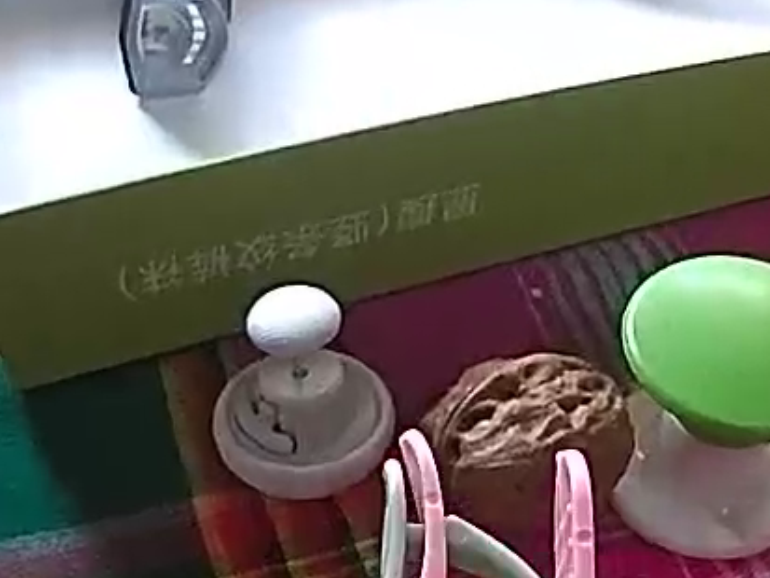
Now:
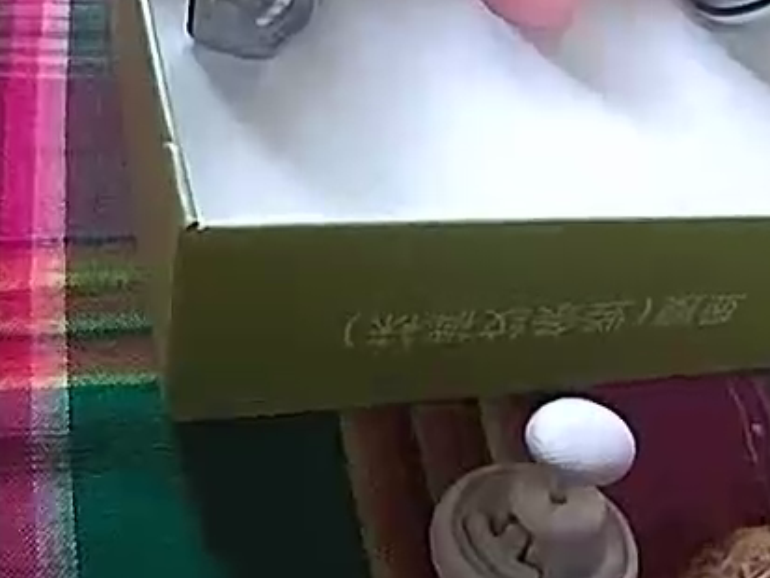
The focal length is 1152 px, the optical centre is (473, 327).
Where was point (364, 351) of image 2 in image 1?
[146, 287]
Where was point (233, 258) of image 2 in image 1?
[7, 239]
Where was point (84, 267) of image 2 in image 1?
out of view
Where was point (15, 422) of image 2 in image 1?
out of view
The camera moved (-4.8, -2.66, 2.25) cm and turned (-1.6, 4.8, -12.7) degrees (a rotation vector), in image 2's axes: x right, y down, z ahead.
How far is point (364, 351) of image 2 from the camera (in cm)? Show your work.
Same point in image 1: (146, 287)
Lens distortion: too large to triangulate
Depth ≈ 14.6 cm
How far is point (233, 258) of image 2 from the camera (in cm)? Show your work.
Same point in image 1: (7, 239)
Lens distortion: too large to triangulate
Depth ≈ 12.7 cm
